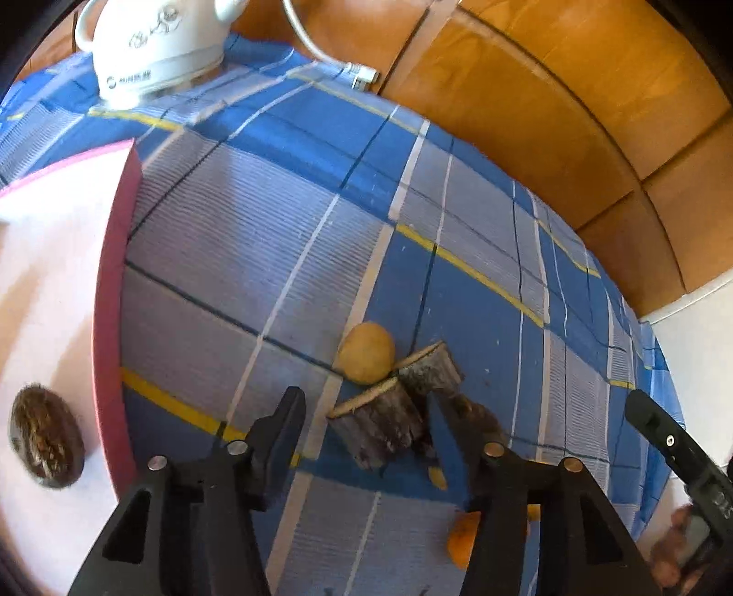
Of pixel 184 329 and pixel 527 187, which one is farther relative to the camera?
pixel 527 187

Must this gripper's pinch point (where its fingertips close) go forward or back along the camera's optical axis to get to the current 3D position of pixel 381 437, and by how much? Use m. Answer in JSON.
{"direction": "back", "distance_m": 0.028}

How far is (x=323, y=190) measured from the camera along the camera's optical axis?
6.76 inches

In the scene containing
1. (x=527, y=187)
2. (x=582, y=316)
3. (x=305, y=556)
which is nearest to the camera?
(x=305, y=556)

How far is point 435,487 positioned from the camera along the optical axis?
0.435ft

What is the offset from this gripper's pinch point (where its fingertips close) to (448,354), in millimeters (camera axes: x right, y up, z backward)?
(41, 18, 0)

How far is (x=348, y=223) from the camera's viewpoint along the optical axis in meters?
0.17

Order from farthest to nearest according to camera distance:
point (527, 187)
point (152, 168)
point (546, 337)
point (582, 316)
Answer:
point (527, 187) > point (582, 316) > point (546, 337) > point (152, 168)

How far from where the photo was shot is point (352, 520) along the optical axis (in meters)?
0.11

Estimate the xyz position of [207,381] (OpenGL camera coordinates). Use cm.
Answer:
(-6.9, -2.7, -10.8)

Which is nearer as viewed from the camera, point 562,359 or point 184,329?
point 184,329

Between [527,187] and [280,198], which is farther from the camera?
[527,187]

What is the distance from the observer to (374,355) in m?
0.12

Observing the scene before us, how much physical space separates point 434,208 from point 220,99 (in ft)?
0.71

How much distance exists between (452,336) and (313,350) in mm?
91

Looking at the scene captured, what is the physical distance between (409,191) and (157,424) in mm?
226

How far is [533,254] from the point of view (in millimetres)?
257

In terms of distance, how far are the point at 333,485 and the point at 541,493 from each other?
0.09 meters

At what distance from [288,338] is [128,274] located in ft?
0.30

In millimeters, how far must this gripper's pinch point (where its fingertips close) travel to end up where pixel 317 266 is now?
72

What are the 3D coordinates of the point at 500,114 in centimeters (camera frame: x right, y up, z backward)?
(17.9, 26.9, -26.3)

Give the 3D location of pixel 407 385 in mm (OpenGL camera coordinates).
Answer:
(19, -29, -124)

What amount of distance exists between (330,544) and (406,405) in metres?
0.08

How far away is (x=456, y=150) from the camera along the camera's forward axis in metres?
0.27

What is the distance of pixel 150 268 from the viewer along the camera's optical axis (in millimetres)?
111

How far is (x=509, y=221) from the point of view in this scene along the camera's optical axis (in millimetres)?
260

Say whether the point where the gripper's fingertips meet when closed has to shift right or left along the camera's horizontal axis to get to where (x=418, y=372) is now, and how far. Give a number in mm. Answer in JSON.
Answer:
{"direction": "right", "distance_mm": 25}
